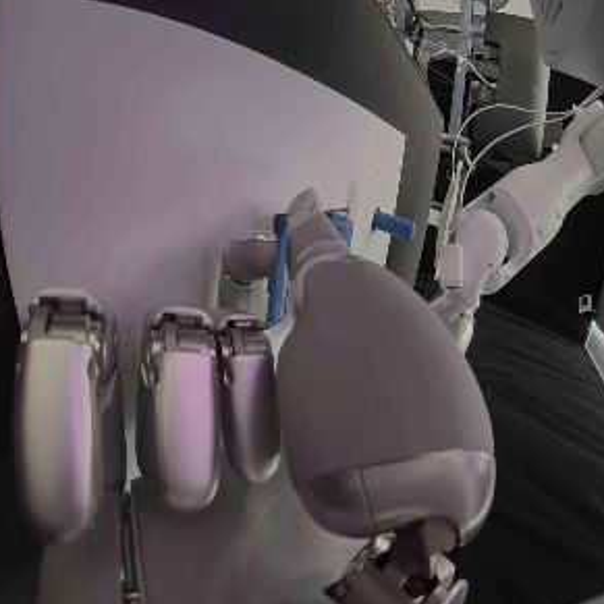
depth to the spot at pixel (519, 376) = 63 inches
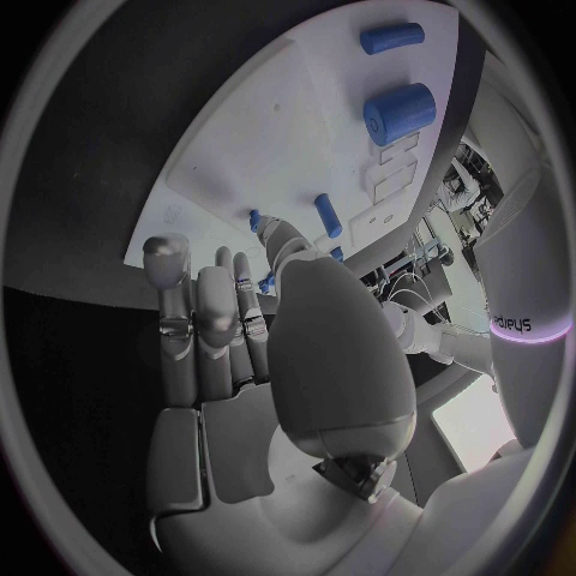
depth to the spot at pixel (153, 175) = 4 inches
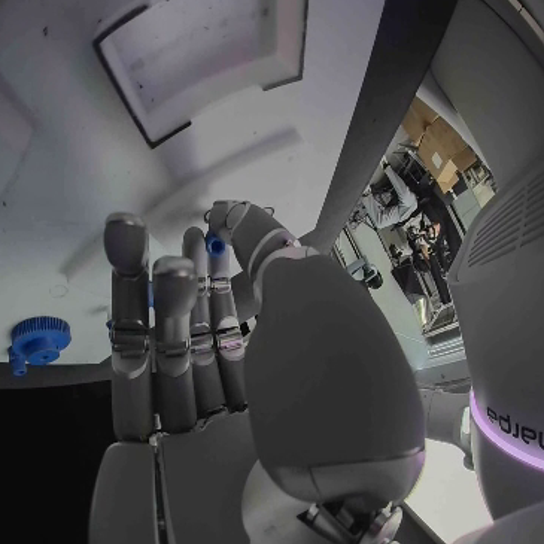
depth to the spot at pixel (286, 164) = 6 inches
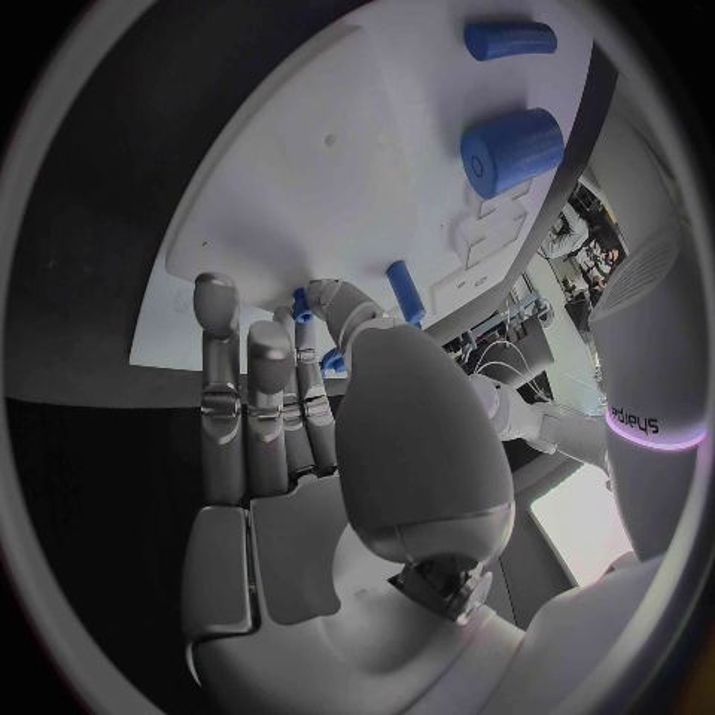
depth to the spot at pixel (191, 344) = 5 inches
